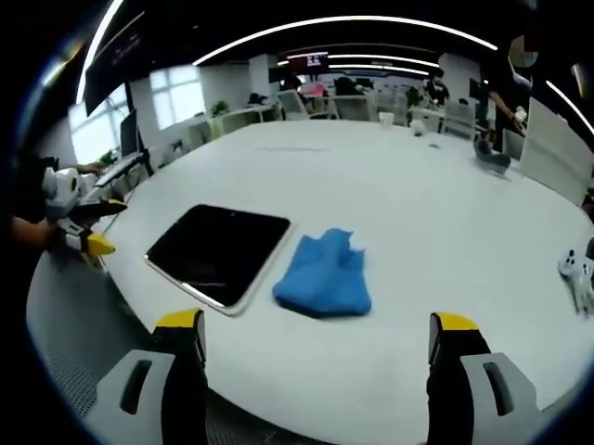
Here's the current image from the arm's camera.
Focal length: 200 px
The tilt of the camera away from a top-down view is 52 deg.
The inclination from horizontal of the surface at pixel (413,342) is 0 deg.
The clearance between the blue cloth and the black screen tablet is 3.3 centimetres.
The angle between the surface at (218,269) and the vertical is 90 deg.
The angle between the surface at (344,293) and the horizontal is 11 deg.
